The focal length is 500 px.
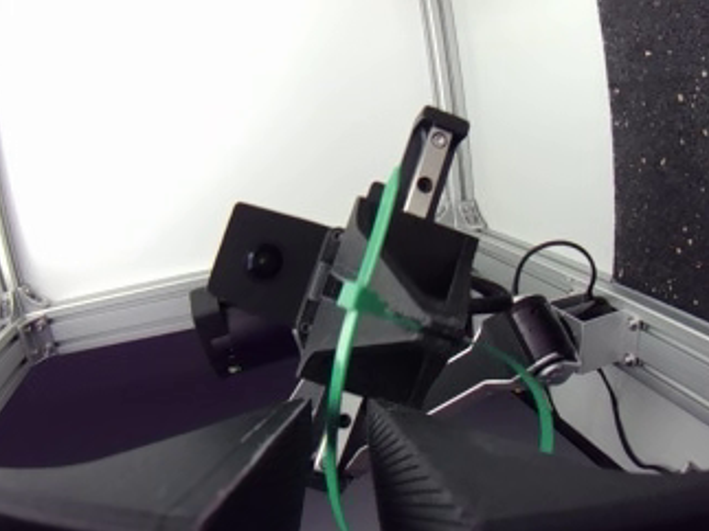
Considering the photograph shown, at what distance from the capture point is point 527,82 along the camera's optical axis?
1.905 ft

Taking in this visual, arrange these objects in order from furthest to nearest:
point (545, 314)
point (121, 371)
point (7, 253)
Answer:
point (121, 371)
point (7, 253)
point (545, 314)

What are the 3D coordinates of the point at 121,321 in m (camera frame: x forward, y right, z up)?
(0.706, -0.357, -0.085)

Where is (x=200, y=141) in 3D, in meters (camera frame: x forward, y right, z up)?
(0.708, -0.229, 0.187)

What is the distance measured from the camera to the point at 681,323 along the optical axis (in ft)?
1.222

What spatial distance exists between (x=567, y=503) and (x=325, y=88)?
2.490 feet

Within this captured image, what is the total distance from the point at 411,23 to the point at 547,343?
0.571m

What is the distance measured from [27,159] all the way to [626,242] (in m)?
0.814

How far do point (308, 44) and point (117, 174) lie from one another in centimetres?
35.1

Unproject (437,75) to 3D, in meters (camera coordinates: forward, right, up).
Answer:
(0.753, 0.134, 0.304)

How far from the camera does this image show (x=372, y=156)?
781mm

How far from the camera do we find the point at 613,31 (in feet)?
1.307

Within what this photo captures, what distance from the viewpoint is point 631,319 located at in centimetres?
43.3

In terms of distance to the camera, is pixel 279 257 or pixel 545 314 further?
pixel 545 314

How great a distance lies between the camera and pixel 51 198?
66.5 cm

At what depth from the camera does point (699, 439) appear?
15.26 inches

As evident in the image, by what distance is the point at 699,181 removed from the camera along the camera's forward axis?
347mm

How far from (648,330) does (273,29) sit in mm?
645

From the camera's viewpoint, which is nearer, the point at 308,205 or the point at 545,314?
the point at 545,314

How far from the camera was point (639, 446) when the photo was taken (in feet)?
1.584

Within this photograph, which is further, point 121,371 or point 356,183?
point 121,371

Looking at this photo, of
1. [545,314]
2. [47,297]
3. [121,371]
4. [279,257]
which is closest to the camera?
[279,257]

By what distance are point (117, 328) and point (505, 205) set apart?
0.618 m
